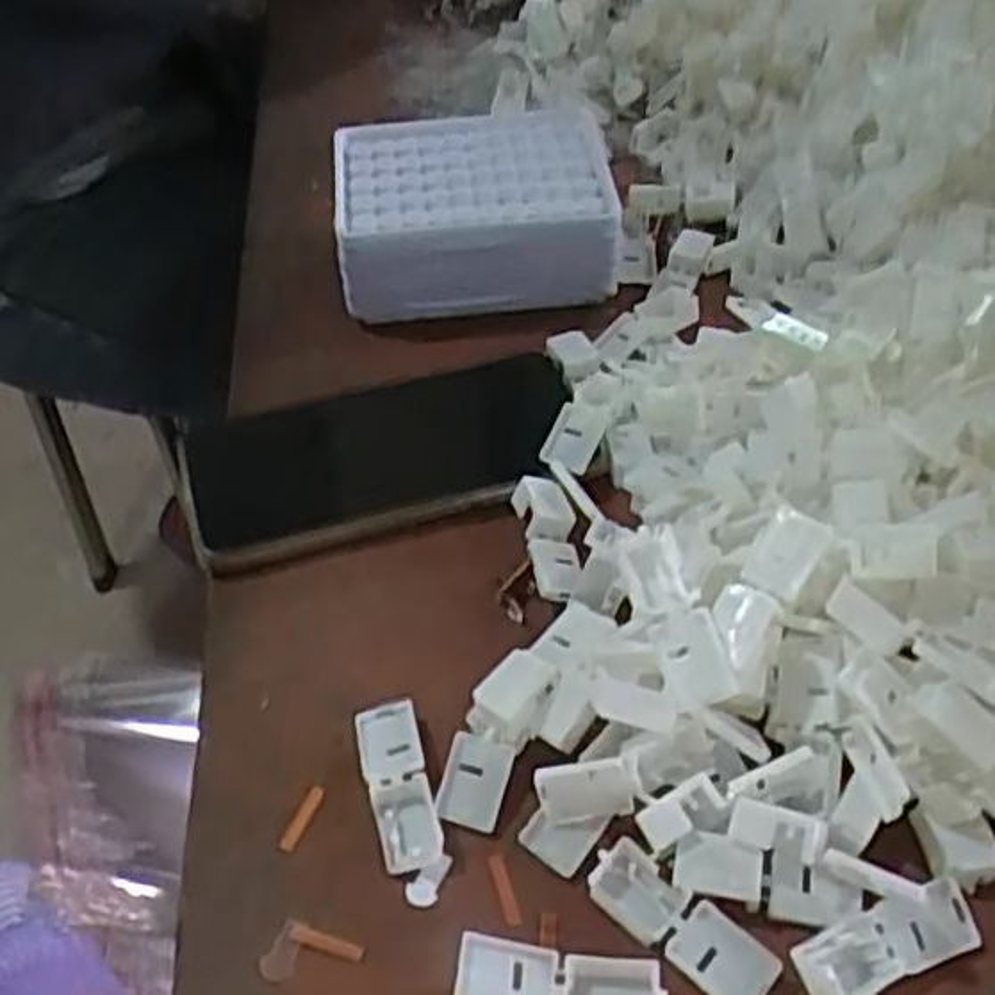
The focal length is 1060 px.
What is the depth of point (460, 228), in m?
0.502
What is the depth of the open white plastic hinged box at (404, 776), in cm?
33.7
